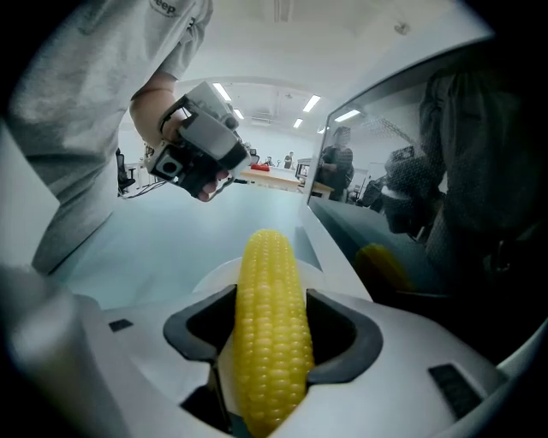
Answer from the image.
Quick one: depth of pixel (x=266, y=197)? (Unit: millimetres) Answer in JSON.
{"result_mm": 460}
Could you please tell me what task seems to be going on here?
Handling a corn cob with a gripper
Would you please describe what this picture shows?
A wide-angle view from a gripper shows a corn cob between its dark jaws, with a reflective dark panel on the right, a person holding a grey and black device on the left, and a bright room behind.
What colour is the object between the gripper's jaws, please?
Yellow
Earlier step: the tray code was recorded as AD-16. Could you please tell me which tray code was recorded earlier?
The tray code recorded earlier was AD-16.
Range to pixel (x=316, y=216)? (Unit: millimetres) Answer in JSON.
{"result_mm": 196}
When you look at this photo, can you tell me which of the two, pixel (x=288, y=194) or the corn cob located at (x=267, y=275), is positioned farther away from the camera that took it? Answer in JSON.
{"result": "pixel (x=288, y=194)"}
